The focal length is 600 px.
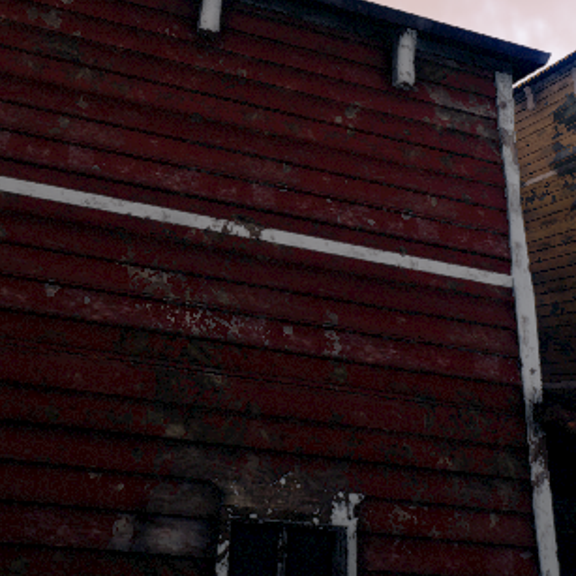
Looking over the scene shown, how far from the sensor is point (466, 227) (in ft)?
17.4

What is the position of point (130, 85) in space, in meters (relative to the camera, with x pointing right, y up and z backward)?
(-1.17, 1.52, -4.21)

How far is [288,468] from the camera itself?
4.28m

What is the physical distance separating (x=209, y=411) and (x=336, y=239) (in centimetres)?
161

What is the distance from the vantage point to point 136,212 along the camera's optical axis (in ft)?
13.3

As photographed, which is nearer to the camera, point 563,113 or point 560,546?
point 560,546

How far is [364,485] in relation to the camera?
4497 millimetres

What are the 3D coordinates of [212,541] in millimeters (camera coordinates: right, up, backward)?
(-503, -1522, -3985)

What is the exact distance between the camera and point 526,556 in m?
4.96

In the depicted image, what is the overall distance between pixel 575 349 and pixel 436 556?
8.58 m

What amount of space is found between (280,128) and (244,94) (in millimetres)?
390

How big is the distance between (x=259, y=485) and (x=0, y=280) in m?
2.12

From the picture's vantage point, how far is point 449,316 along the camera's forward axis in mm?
5044

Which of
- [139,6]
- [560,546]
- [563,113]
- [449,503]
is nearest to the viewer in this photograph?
[139,6]

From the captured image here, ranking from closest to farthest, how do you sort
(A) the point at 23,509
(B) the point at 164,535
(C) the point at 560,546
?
(A) the point at 23,509
(B) the point at 164,535
(C) the point at 560,546

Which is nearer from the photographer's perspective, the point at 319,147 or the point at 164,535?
the point at 164,535

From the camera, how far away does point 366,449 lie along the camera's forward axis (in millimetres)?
4550

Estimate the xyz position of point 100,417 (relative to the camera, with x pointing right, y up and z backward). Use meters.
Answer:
(-1.19, -0.79, -3.78)

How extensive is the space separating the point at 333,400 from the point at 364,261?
107cm

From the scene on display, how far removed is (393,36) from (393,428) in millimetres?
3258

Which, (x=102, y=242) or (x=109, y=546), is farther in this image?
(x=102, y=242)

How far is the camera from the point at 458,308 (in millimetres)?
5104

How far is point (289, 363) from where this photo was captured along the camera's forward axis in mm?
4416
